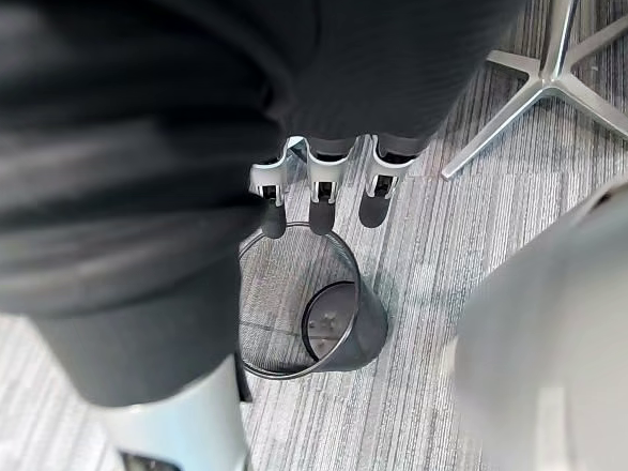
Input: Work out how far the spot at 414,375 is from the camera's viewpoint. Round it.
Output: Approx. 22 in.
Input: What margin of depth does the spot at 389,291 have over the spot at 239,289? Round it.
Output: Approx. 22 in.
Input: I'd like to know how much farther the spot at 522,222 is than the spot at 443,12 from where the camera is. Round it.
Output: Approx. 20 in.
Input: Quick one: depth of the spot at 338,420? Round it.
Output: Approx. 22 in.
